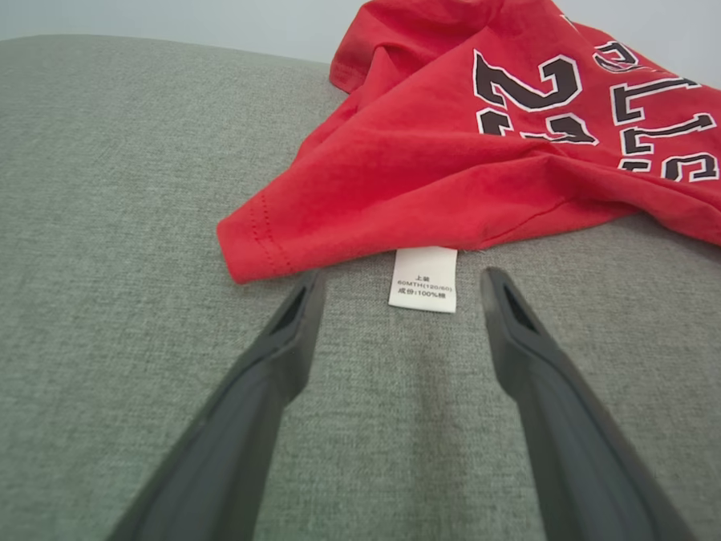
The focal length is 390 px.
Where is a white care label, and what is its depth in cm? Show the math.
Pixel: (426, 279)
Edge pixels: (393, 274), (455, 281)
Apparent size = sqrt((455 - 393)**2 + (281 - 274)**2) = 62 px
Actual size ~ 2.4 cm
Depth = focal length * actual size / apparent size = 390 * 2.4 / 62 = 15.1 cm
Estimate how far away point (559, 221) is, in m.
0.180
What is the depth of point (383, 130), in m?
0.169
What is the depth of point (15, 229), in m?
0.139
